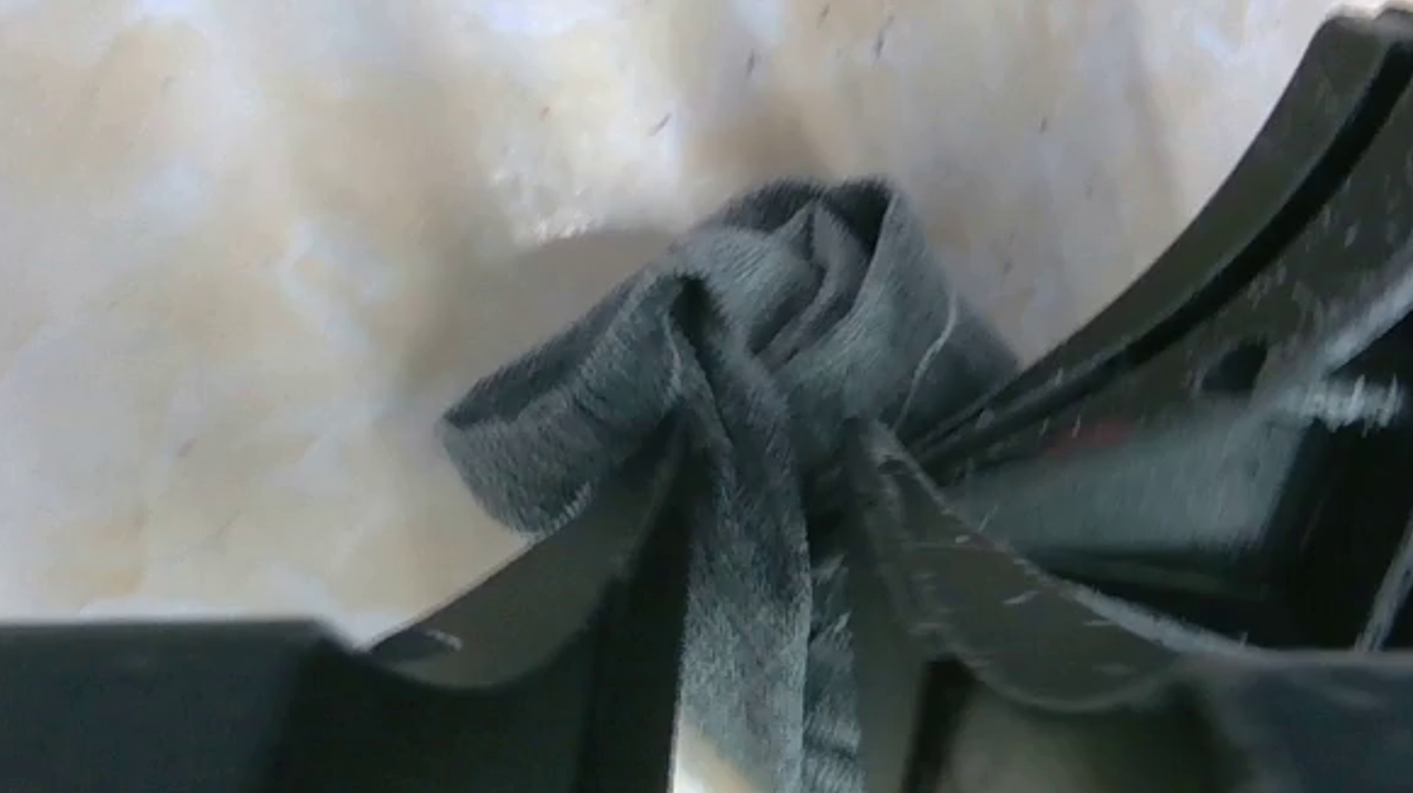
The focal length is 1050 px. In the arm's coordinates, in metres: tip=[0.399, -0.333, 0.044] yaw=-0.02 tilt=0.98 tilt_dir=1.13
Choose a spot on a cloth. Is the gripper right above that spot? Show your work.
Cloth: at (798, 329)
Going straight down, the gripper lands at: (768, 447)
Error right in the picture ≈ 0.006 m
Error up in the picture ≈ 0.016 m
Picture right, in the arm's axes = (cos(yaw), sin(yaw)) = (cos(-0.02), sin(-0.02)) = (1.000, -0.020)
Picture up, in the arm's axes = (-sin(yaw), cos(yaw)) = (0.020, 1.000)
Move = error right × picture right + error up × picture up = 0.006 × (1.000, -0.020) + 0.016 × (0.020, 1.000) = (0.006, 0.016) m
New position = tip + move = (0.399, -0.333) + (0.006, 0.016) = (0.405, -0.317) m
Length of the move = √(0.006² + 0.016²) = 0.017 m
Lined up (within 0.02 m)? 0.017 < 0.02, so yes
